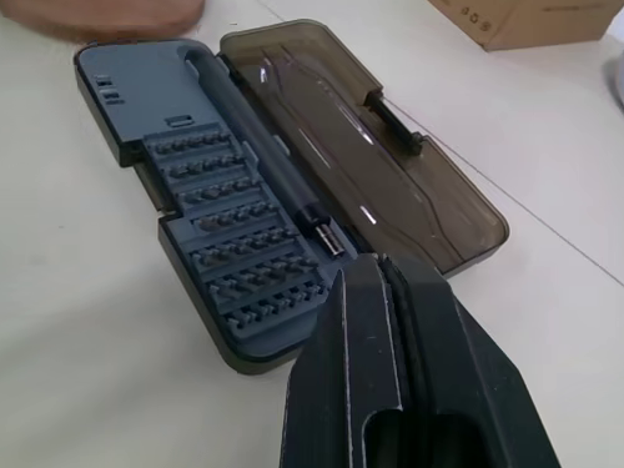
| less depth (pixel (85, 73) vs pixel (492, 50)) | pixel (85, 73) |
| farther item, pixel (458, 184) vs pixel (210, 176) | pixel (458, 184) |
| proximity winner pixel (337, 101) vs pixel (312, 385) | pixel (312, 385) |
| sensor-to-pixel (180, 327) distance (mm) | 190 |
